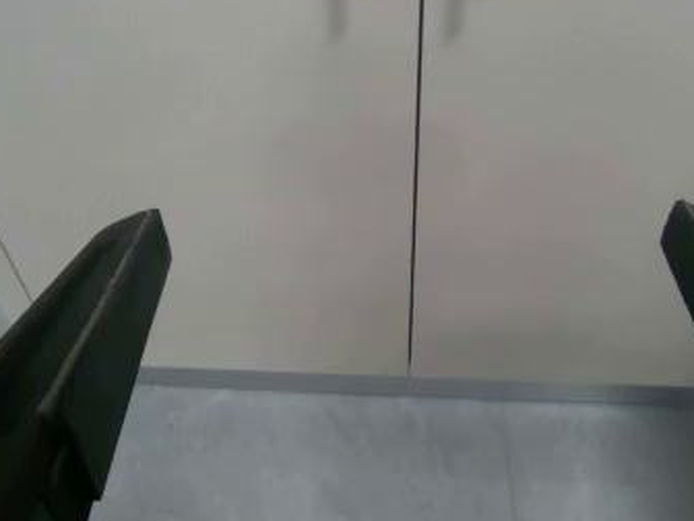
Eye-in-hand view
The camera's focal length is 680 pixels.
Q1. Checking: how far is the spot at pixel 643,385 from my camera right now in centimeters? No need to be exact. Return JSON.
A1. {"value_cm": 79}

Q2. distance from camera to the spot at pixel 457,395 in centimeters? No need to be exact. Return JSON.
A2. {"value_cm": 90}

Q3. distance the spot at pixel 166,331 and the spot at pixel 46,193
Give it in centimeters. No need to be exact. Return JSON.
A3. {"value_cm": 21}

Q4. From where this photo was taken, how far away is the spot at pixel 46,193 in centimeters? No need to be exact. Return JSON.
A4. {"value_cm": 64}

